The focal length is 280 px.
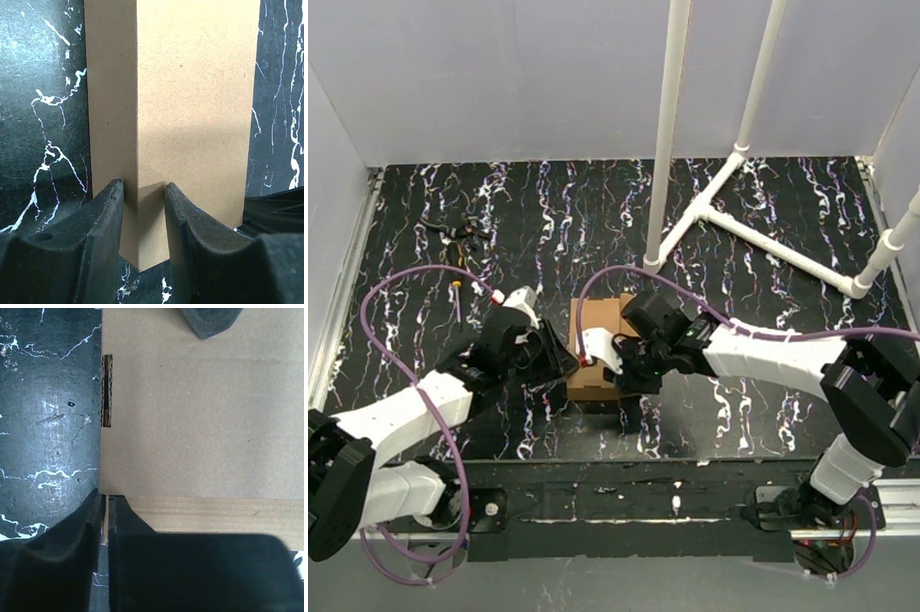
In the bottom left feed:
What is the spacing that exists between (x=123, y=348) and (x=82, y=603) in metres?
0.094

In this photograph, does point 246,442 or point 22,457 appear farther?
point 22,457

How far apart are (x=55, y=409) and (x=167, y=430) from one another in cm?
7.9

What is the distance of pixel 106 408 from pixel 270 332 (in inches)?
2.91

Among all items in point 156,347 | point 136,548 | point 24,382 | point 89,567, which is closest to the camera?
point 136,548

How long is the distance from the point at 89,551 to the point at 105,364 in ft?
0.242

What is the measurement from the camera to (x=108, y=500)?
12.6 cm

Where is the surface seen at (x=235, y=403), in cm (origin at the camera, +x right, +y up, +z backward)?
(3.5, 2.4, -12.5)

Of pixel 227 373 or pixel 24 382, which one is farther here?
pixel 24 382

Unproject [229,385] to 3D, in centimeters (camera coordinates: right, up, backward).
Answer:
(3.2, 3.1, -12.4)

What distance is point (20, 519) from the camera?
7.01 inches

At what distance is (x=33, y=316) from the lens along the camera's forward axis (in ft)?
0.505

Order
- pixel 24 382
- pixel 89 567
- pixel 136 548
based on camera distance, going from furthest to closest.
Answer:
1. pixel 24 382
2. pixel 89 567
3. pixel 136 548

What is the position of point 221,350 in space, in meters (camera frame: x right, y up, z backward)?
(0.028, 0.046, -0.121)

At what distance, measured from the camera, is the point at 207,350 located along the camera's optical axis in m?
0.121

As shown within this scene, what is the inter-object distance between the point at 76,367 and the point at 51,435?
4.3 centimetres

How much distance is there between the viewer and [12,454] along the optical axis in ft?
0.553

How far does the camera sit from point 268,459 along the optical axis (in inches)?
5.14

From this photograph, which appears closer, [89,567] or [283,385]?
[89,567]

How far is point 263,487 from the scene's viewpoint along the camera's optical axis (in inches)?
5.23

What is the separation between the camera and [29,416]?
0.542 ft

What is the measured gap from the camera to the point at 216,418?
0.125 metres

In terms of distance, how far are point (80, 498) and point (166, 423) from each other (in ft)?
0.284
